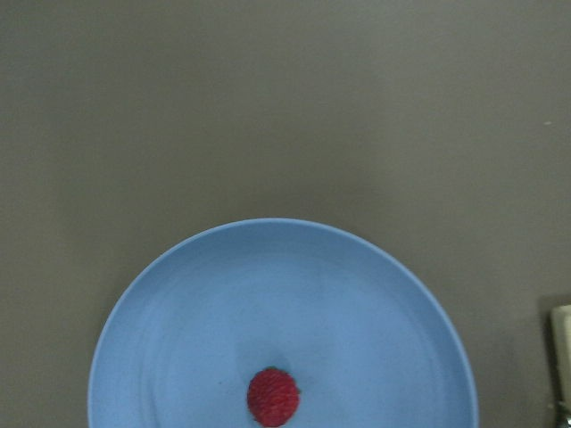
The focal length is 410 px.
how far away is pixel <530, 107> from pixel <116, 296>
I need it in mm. 283
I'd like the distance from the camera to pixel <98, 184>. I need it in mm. 274
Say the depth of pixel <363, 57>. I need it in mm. 254
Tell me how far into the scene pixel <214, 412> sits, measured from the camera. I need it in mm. 255
